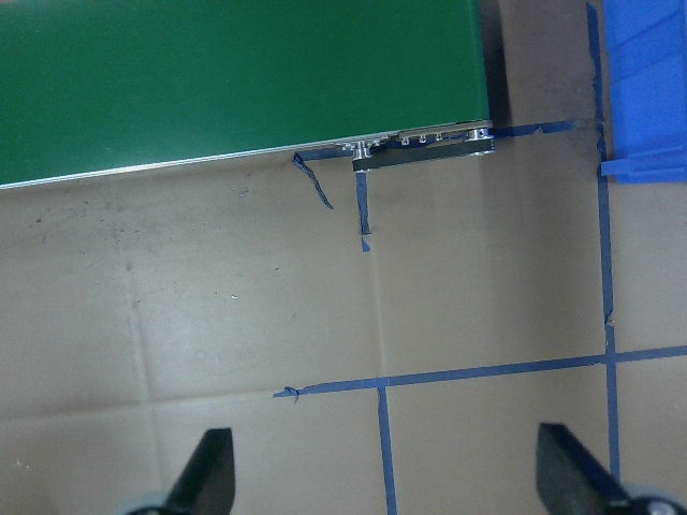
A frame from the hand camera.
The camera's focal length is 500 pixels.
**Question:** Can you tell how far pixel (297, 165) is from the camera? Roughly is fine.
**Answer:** Around 50 cm.

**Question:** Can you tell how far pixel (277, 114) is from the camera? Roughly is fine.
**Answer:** Around 42 cm.

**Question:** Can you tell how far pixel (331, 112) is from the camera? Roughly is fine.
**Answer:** Around 42 cm.

